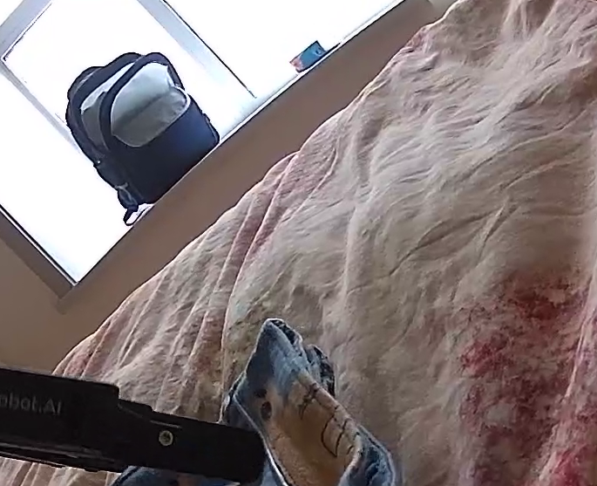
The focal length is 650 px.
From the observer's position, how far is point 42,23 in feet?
7.830

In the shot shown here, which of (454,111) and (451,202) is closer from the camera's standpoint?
(451,202)

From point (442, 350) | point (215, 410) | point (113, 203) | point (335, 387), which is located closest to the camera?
point (442, 350)

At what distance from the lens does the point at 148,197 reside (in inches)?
75.79

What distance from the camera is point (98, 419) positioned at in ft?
0.629

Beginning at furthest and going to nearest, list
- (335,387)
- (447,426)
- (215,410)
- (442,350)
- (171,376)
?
1. (171,376)
2. (215,410)
3. (335,387)
4. (442,350)
5. (447,426)

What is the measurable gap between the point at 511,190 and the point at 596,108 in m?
0.047

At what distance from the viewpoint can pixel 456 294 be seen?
196mm

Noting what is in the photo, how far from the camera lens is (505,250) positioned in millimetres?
191

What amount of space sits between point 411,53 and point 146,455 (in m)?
0.341

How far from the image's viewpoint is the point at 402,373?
0.625 ft

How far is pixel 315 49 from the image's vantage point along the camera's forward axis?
1880 mm

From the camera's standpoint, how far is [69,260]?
190.6 cm

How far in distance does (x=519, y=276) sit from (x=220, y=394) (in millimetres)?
164

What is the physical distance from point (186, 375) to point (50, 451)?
0.462 ft

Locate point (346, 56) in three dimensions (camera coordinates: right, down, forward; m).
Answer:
(0.112, -0.487, 1.643)

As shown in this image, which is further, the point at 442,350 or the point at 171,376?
the point at 171,376

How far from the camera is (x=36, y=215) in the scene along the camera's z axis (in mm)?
1917

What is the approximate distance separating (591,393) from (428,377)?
6.4 centimetres

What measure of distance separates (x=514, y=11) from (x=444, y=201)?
0.191 m

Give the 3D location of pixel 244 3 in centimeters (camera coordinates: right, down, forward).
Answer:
(-21.0, -88.9, 229.6)

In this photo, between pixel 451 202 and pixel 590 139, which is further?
pixel 451 202

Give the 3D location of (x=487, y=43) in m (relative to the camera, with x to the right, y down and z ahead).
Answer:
(0.109, -0.125, 0.373)
